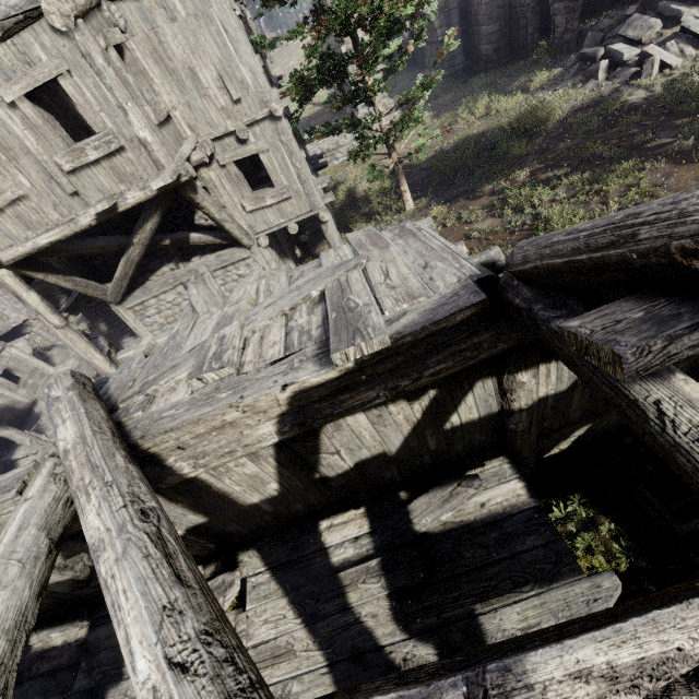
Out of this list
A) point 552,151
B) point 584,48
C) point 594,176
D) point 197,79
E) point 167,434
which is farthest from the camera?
point 584,48

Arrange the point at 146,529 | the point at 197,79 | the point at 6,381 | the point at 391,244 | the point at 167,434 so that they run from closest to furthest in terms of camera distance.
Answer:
1. the point at 146,529
2. the point at 167,434
3. the point at 391,244
4. the point at 197,79
5. the point at 6,381

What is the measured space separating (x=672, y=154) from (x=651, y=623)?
11.2 meters

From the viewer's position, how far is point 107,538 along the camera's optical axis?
210cm

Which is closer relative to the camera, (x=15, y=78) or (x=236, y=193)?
(x=15, y=78)

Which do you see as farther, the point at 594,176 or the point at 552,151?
the point at 552,151

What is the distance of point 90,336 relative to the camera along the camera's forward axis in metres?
18.4

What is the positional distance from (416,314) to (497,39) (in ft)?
76.8

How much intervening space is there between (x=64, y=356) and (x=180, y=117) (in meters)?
16.5

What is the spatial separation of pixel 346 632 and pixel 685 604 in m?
3.96

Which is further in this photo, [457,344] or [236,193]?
[236,193]

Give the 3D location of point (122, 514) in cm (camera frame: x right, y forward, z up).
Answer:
(-144, 222, -105)

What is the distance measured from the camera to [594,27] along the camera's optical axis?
15094mm

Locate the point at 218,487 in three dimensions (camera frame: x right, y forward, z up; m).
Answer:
(-1.56, 4.16, -1.65)

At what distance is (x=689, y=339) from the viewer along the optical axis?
4.42 feet

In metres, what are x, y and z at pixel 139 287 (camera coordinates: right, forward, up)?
(-6.56, 10.90, 1.92)

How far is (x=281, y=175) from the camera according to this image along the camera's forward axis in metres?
9.72

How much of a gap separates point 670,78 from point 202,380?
15.7m

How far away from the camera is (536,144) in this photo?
11742 mm

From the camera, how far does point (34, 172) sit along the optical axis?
22.6 feet

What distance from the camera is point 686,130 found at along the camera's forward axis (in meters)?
8.64

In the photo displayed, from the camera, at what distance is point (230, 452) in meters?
3.52

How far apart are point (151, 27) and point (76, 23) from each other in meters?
2.36
